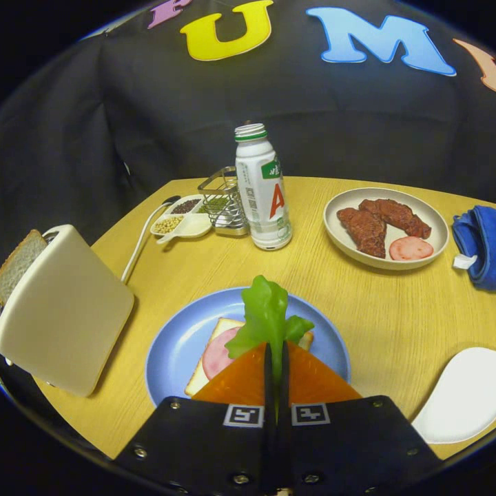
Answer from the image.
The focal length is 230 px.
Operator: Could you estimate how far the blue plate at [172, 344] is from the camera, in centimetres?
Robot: 21.3 cm or so.
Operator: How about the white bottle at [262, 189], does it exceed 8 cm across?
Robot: no
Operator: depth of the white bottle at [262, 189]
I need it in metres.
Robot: 0.271 m from the camera.
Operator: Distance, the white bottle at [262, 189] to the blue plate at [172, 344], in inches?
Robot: Best guess: 9.3 in.
